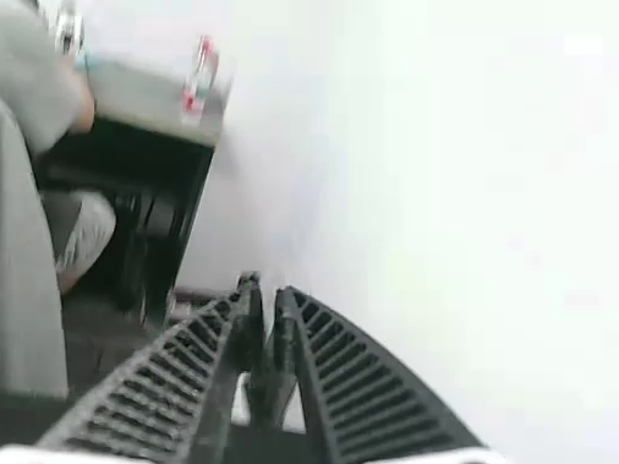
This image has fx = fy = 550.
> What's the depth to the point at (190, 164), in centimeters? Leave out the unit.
157.9
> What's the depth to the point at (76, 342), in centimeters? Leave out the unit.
142.0
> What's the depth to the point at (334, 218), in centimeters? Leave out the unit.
126.4
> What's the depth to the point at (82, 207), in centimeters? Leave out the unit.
105.2
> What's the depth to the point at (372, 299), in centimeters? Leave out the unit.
105.3
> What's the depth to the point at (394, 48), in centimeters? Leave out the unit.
112.1
